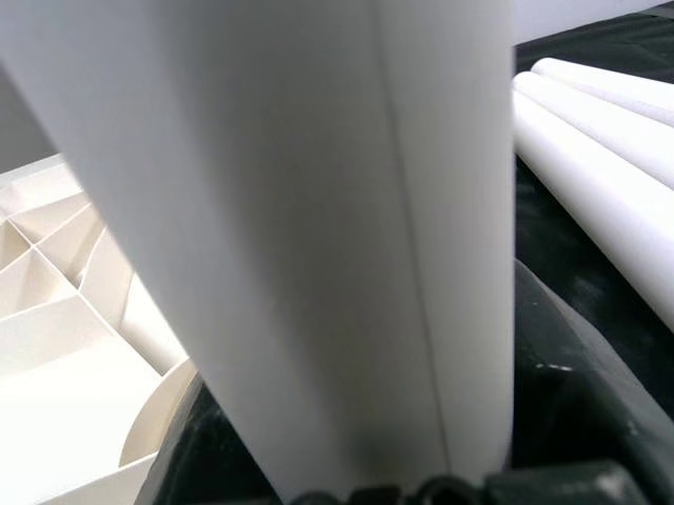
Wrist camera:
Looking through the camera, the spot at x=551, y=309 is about 6.7 centimetres away.
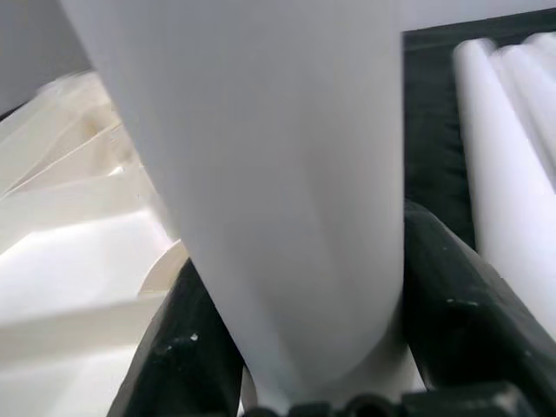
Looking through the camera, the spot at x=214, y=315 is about 5.9 centimetres away.
